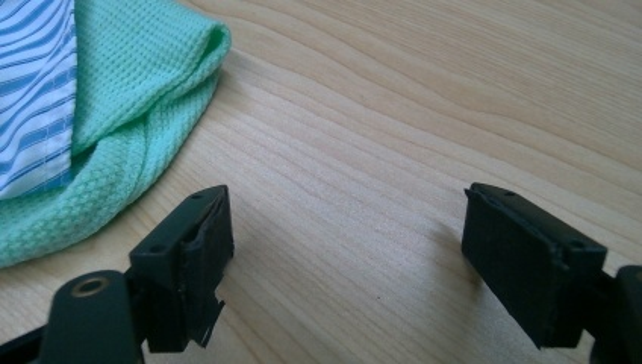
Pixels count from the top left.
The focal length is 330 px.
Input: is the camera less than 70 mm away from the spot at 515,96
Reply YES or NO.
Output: NO
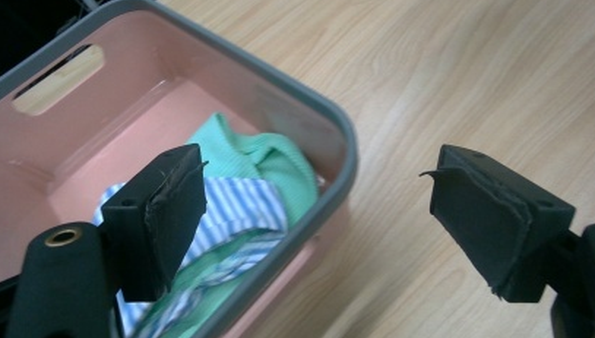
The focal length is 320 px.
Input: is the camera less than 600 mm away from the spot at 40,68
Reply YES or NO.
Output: YES
